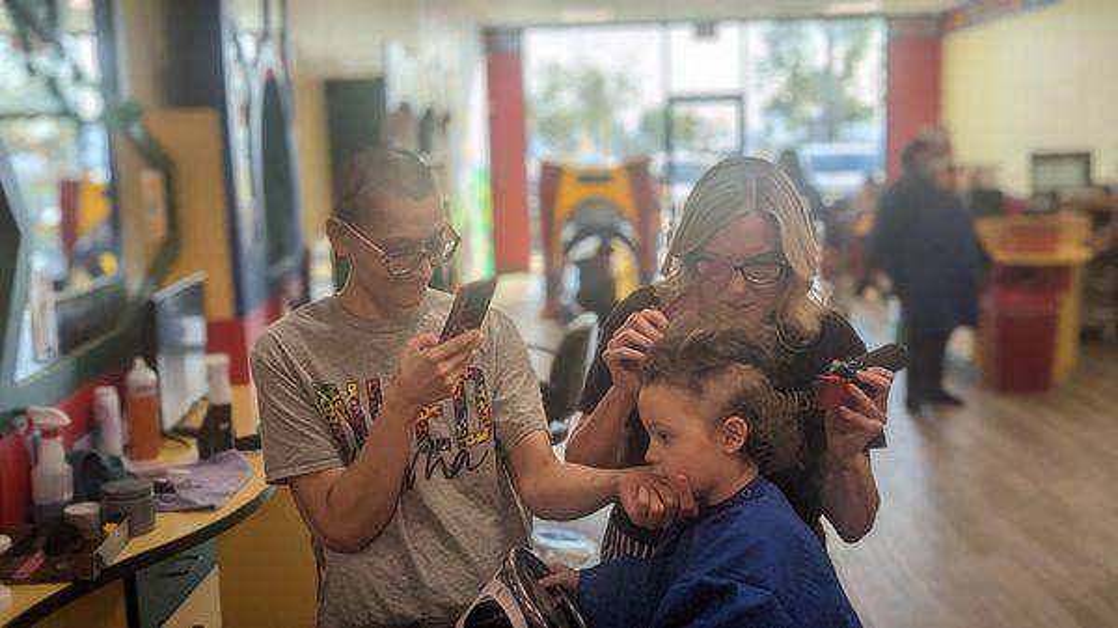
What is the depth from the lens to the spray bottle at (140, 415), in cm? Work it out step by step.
Opposite edges: (140, 357), (144, 461)
Actual span across the line of sight ≈ 26.3 cm
Span in the image = √((144 - 140)² + (461 - 357)²) = 104 px
Focal length ≈ 1130 px
Depth = focal length × actual span / span in the image = 1130 × 26.3 / 104 = 285.8 cm
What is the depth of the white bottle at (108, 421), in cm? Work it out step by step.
Opposite edges: (105, 385), (112, 455)
Actual span across the line of sight ≈ 17.5 cm
Span in the image = √((112 - 105)² + (455 - 385)²) = 70 px
Depth = focal length × actual span / span in the image = 1130 × 17.5 / 70 = 282.5 cm
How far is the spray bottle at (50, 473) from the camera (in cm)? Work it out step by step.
Opposite edges: (48, 406), (53, 523)
Actual span across the line of sight ≈ 24.9 cm
Span in the image = √((53 - 48)² + (523 - 406)²) = 117 px
Depth = focal length × actual span / span in the image = 1130 × 24.9 / 117 = 240.5 cm
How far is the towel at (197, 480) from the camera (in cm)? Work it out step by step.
Opposite edges: (155, 501), (252, 469)
Actual span across the line of sight ≈ 23.0 cm
Span in the image = √((252 - 155)² + (501 - 469)²) = 102 px
Depth = focal length × actual span / span in the image = 1130 × 23.0 / 102 = 254.8 cm
